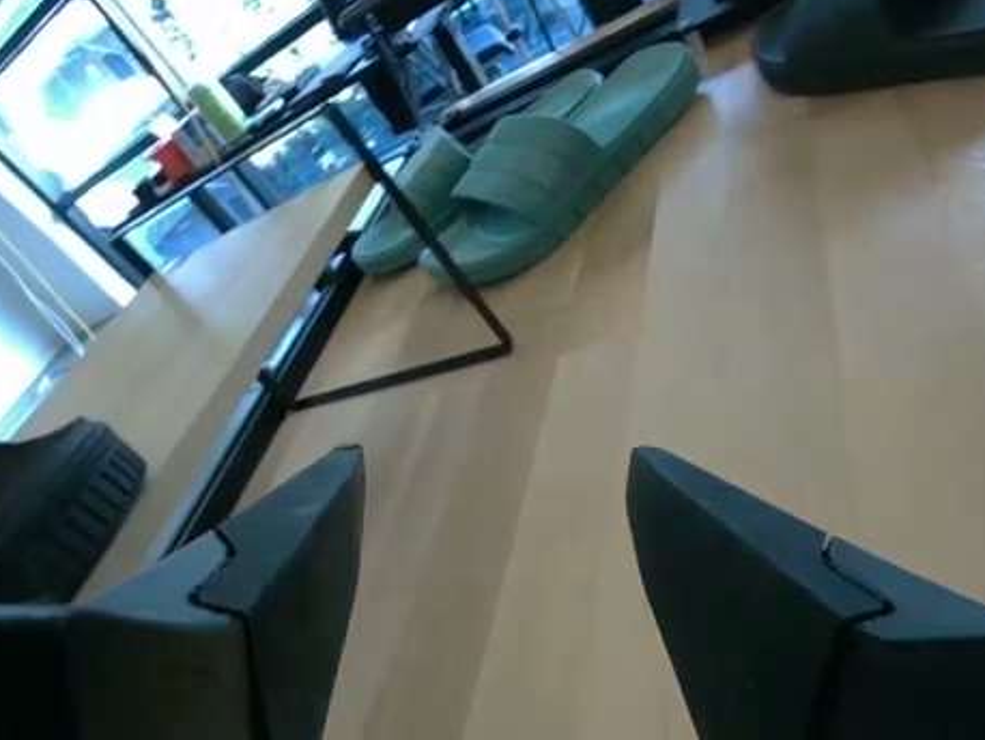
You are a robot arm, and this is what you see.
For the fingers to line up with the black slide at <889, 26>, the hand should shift twenty-four centimetres right.
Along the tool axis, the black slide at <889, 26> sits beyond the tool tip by thirty-two centimetres.
